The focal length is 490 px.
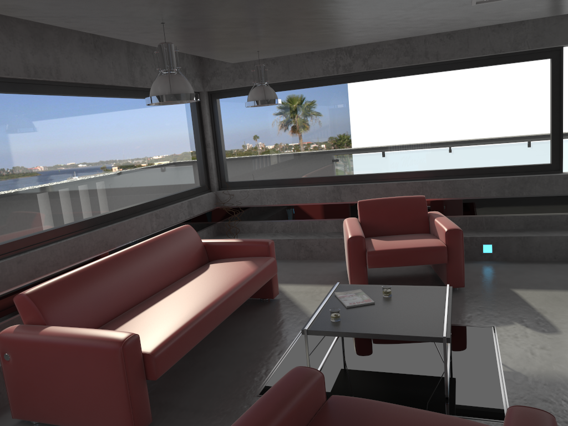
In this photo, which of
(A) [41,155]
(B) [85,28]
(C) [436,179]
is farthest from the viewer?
(C) [436,179]

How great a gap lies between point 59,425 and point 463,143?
5.45m

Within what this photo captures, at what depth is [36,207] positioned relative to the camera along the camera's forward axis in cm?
453

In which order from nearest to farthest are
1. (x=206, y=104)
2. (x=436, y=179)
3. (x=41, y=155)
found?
(x=41, y=155) < (x=436, y=179) < (x=206, y=104)

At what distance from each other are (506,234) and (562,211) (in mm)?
747

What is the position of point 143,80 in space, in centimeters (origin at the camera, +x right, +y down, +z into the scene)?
(-168, -158, 587)

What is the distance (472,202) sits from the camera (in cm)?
631

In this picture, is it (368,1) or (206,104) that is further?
(206,104)

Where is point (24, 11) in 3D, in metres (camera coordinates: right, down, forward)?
(-1.54, -1.19, 2.91)

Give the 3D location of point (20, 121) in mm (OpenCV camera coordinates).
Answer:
(-2355, -820, 4392)

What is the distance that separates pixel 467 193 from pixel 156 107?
4162mm

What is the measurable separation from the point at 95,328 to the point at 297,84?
4.47 m

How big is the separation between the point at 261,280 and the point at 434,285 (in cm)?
194

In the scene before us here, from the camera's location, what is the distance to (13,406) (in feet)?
10.9

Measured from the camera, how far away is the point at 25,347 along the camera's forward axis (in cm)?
317

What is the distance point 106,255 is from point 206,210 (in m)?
2.21

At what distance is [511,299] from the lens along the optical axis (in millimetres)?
4746

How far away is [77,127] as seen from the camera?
505cm

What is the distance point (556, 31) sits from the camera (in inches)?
223

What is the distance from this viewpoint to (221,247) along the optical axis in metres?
5.34

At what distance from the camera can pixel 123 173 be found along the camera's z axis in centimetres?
572

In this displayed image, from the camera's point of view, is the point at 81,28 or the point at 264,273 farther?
the point at 264,273

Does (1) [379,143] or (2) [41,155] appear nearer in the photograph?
(2) [41,155]
